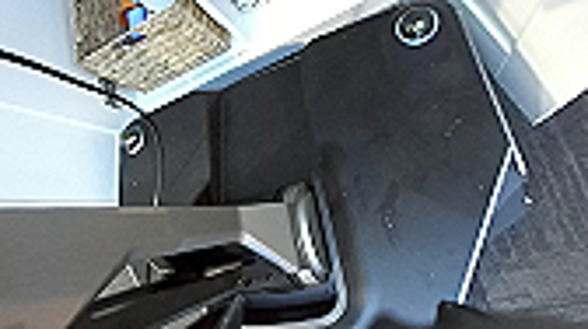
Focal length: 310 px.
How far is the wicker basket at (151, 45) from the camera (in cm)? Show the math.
Physical span ≈ 37.1 cm
Edges: (78, 45), (229, 45)
Apparent span = 229 − 78 = 151 px
Distance from the camera = focal length × physical span / apparent span = 310 × 37.1 / 151 = 76.2 cm
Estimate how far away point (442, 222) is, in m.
0.364
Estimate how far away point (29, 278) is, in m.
0.123
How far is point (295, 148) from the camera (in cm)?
49.9
